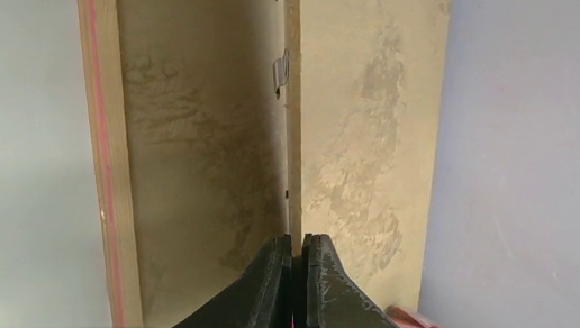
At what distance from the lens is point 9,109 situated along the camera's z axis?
283mm

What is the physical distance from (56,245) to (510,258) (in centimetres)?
56.7

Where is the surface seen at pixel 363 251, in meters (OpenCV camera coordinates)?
(0.089, 0.105, 0.577)

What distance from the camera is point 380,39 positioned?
522mm

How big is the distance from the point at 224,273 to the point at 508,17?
0.487 meters

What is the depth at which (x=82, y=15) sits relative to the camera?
0.299m

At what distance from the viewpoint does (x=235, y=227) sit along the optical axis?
1.384ft

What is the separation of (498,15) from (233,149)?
17.04 inches

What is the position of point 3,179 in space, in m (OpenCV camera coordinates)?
(-0.163, 0.009, 0.287)

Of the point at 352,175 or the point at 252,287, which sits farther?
the point at 352,175

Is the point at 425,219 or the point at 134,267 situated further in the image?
the point at 425,219

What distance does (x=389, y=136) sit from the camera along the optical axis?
1.874ft

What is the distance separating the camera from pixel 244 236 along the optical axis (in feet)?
1.415

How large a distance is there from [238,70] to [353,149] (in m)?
0.181

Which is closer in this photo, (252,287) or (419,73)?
(252,287)

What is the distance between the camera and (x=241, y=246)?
1.412 ft

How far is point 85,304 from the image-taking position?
337 millimetres

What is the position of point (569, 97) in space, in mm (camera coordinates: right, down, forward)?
(347, -83, 571)

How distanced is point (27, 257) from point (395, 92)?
1.338 ft

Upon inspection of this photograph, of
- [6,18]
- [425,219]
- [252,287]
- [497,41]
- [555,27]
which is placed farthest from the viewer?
[425,219]

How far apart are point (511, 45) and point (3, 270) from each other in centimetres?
60.0

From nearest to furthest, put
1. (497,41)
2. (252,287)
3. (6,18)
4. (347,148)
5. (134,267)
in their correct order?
(252,287) < (6,18) < (134,267) < (347,148) < (497,41)

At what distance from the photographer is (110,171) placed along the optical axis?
0.324 meters
